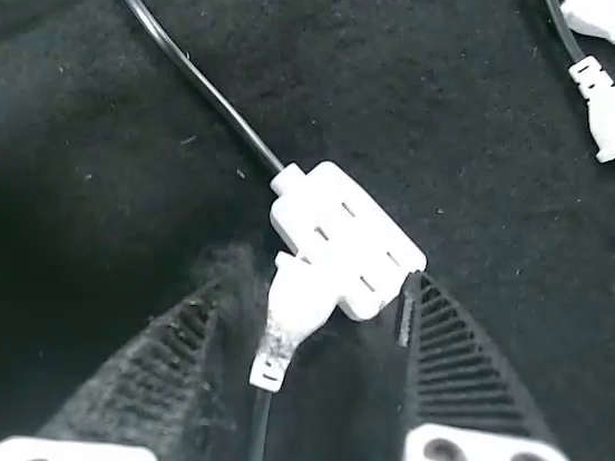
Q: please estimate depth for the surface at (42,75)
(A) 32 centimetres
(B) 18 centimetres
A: B
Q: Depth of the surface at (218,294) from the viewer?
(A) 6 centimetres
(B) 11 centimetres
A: B
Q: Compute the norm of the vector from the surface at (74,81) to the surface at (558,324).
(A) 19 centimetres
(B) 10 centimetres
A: A
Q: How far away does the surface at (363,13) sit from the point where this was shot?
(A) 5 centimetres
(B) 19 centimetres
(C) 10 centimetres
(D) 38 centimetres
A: B
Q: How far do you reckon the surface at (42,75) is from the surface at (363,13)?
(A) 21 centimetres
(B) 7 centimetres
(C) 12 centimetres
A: C
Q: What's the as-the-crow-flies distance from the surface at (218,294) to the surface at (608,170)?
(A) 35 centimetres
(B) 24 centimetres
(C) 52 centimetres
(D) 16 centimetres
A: D
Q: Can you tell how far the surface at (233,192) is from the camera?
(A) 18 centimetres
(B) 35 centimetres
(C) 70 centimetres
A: A
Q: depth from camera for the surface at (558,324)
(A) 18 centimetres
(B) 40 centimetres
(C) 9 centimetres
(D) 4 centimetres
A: A
